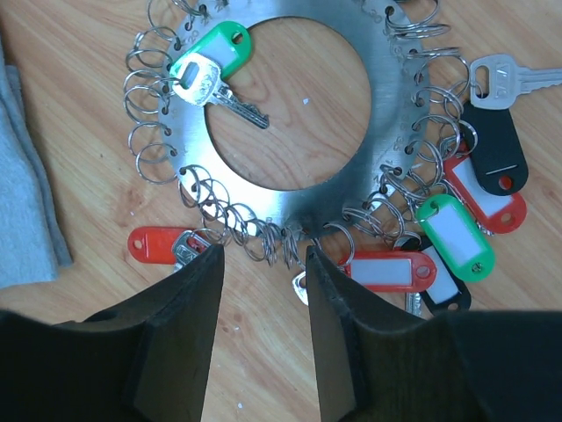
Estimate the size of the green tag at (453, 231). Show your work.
Physical size ~ 4.9 cm
Edges: (430, 197), (484, 278)
Size in the image = sqrt((484 - 430)**2 + (278 - 197)**2) = 97 px
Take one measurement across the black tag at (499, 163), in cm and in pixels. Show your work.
Physical size ~ 4.2 cm
Edges: (482, 109), (509, 194)
Size in the image = sqrt((509 - 482)**2 + (194 - 109)**2) = 89 px
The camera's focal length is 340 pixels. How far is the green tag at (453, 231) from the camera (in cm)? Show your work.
Distance = focal length * physical size / size in the image = 340 * 4.9 / 97 = 17.2 cm
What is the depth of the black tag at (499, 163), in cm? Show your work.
Distance = focal length * physical size / size in the image = 340 * 4.2 / 89 = 16.0 cm
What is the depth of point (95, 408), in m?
0.051
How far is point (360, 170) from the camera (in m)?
0.174
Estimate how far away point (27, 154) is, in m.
0.196
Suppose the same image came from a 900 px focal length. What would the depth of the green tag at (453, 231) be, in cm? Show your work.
Distance = focal length * physical size / size in the image = 900 * 4.9 / 97 = 45.5 cm
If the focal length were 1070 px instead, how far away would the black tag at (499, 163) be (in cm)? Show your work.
Distance = focal length * physical size / size in the image = 1070 * 4.2 / 89 = 50.5 cm
